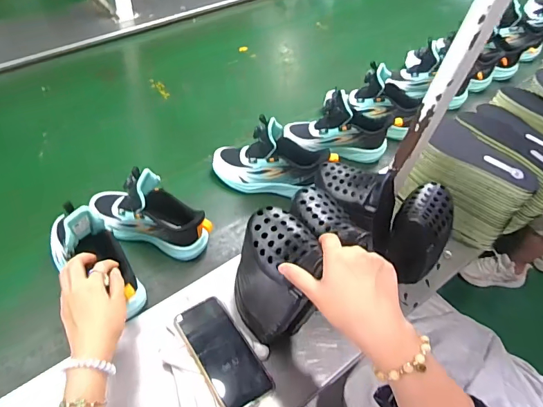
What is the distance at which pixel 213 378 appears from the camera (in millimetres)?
517

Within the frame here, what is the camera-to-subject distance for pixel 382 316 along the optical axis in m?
0.384

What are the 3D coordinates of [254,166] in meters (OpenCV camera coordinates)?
(-0.035, -0.070, 0.753)

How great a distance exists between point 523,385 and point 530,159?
0.560 meters

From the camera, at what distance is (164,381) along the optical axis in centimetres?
51.6

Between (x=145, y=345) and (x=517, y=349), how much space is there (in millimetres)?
1341

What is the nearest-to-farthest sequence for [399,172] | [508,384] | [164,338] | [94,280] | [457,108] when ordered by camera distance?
[94,280] → [164,338] → [399,172] → [508,384] → [457,108]

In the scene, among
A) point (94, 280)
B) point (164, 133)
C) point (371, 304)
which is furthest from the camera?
point (164, 133)

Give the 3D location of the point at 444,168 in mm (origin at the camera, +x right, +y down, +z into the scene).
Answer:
(278, -57, 692)

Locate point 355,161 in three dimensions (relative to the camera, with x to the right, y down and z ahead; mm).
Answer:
(176, -90, 882)

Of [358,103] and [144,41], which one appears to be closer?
[358,103]

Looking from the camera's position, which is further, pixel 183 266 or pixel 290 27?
pixel 290 27

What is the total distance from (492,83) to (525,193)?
0.589 m

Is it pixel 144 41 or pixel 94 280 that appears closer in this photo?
pixel 94 280

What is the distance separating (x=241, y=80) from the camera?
113.5 centimetres

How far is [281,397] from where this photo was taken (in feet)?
1.763

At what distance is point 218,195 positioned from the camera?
806 millimetres

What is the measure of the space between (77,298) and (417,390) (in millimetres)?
376

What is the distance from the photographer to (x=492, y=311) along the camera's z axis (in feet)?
4.936

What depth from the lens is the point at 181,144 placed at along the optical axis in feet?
3.922

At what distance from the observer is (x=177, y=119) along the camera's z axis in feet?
3.863

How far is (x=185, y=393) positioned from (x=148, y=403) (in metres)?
0.053

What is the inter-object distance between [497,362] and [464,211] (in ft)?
1.496
